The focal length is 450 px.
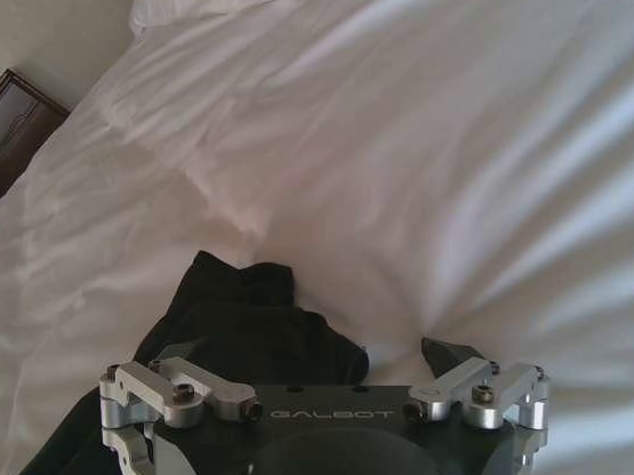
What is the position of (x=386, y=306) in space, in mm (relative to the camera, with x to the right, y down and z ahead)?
(33, 33, 216)

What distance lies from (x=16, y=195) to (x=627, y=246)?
1371 millimetres

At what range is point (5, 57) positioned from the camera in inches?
112.14

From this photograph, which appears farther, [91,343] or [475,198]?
[91,343]

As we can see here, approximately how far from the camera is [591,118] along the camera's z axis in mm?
194

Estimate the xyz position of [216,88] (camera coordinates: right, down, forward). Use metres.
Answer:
(-0.122, -0.181, 0.541)

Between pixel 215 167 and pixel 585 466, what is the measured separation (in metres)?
0.34

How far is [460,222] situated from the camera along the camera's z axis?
0.21 m

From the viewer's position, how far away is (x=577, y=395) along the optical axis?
15.5cm

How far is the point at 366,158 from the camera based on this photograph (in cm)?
27.1

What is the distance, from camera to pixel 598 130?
18.9cm

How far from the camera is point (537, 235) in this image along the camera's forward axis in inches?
7.33

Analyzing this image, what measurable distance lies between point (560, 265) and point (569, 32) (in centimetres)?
12.2

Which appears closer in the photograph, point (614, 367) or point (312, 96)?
point (614, 367)

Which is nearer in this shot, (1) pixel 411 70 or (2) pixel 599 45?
(2) pixel 599 45

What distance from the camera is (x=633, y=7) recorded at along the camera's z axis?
0.21 meters

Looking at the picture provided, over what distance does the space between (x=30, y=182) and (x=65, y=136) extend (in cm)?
15.1
